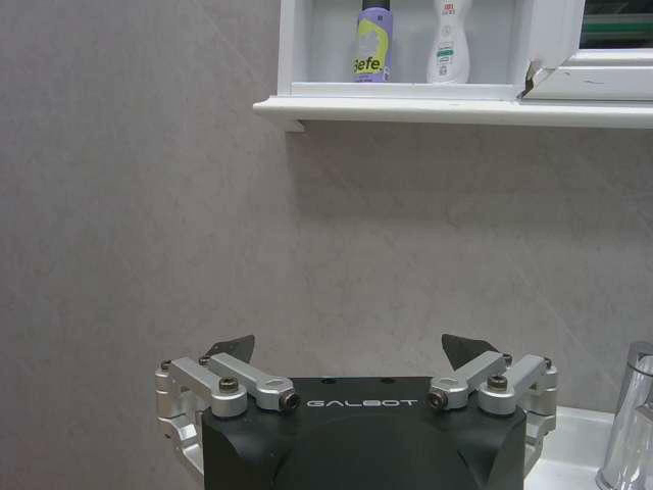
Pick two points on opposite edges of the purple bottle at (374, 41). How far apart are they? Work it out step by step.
Real size: about 3.7 cm
Edge pixels: (358, 40), (390, 42)
Size in the image = sqrt((390 - 358)^2 + (42 - 40)^2) = 32 px
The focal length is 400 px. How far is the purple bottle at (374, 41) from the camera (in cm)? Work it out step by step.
Depth = focal length * real size / size in the image = 400 * 3.7 / 32 = 46.2 cm
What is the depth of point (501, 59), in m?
0.499
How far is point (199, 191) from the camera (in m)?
0.595
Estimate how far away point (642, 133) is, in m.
0.484
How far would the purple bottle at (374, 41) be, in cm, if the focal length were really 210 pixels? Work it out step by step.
Depth = focal length * real size / size in the image = 210 * 3.7 / 32 = 24.3 cm
